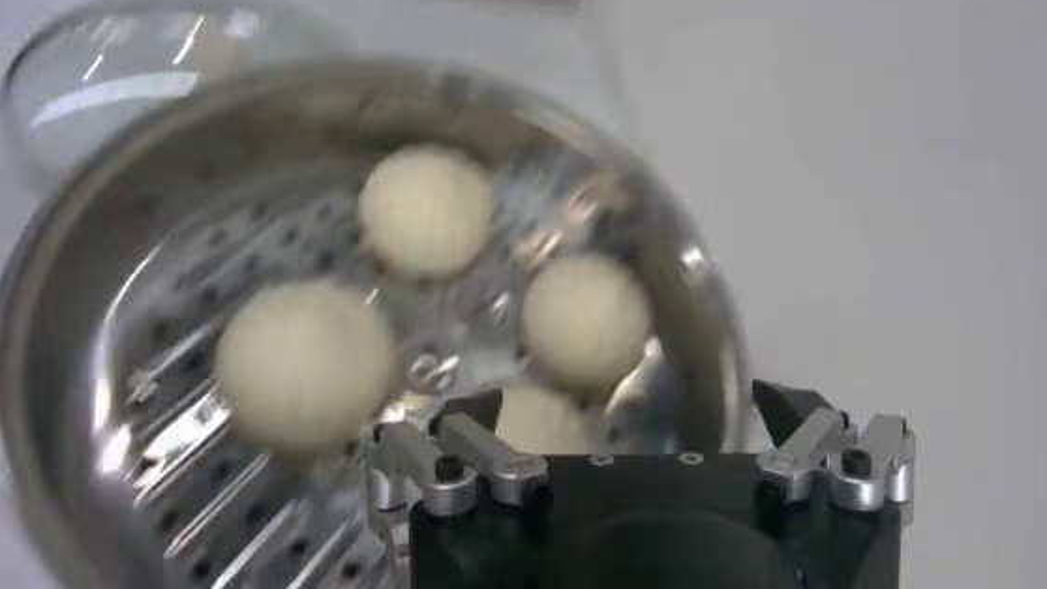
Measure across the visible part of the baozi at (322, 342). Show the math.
Physical size ≈ 7.4 cm
Edge pixels: (250, 433), (362, 293)
Apparent size = √((362 - 250)² + (433 - 293)²) = 179 px
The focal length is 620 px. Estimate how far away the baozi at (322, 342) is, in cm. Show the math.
Distance from the camera = focal length × physical size / apparent size = 620 × 7.4 / 179 = 25.6 cm
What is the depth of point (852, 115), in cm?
49.5
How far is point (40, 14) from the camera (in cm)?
53.2
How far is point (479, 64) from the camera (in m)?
0.71
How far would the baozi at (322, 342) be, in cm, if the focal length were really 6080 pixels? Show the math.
Distance from the camera = focal length × physical size / apparent size = 6080 × 7.4 / 179 = 251.4 cm
